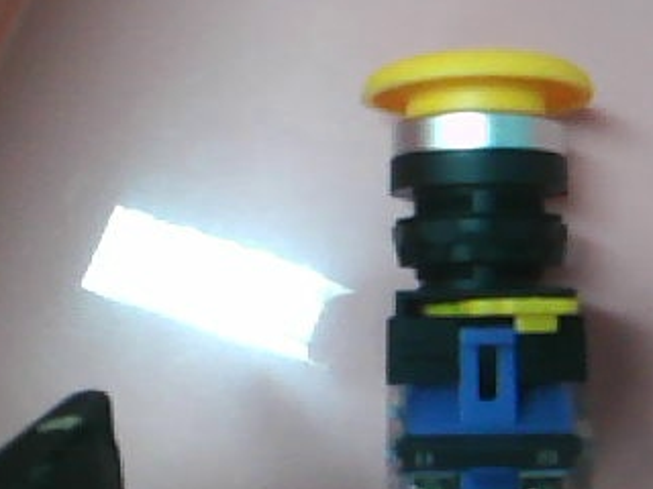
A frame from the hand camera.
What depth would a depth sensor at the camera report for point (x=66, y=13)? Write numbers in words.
one hundred eighty-three millimetres
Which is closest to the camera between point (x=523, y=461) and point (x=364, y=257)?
point (x=523, y=461)
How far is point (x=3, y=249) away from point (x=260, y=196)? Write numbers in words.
forty-four millimetres
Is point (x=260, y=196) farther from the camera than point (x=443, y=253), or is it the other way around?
point (x=260, y=196)
